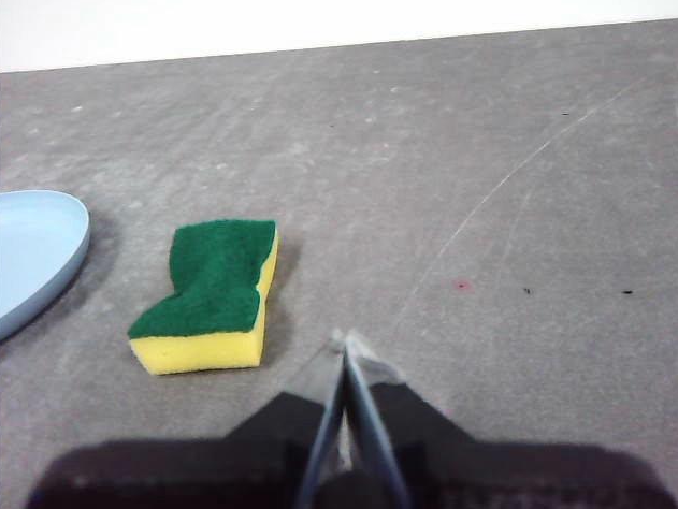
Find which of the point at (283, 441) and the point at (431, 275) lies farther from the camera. The point at (431, 275).
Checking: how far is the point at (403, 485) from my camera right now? About 0.070 metres.
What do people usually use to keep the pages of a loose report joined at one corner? A staple or paper clip
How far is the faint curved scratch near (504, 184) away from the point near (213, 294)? About 0.238 metres.
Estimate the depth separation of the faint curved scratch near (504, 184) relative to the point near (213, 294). About 0.113 metres.
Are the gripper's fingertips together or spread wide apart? The gripper's fingertips are together.
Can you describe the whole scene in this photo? A gripper points over a grey, scratched surface with a few small dark specks and a reddish spot. A green and yellow sponge lies left of centre, and a light blue dish is partly visible at the left edge. A white area runs along the top behind the surface.
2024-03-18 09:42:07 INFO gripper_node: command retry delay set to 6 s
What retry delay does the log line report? The log reports a retry delay of 6 s.
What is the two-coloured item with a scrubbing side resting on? The sponge is resting on a grey, scuffed surface.
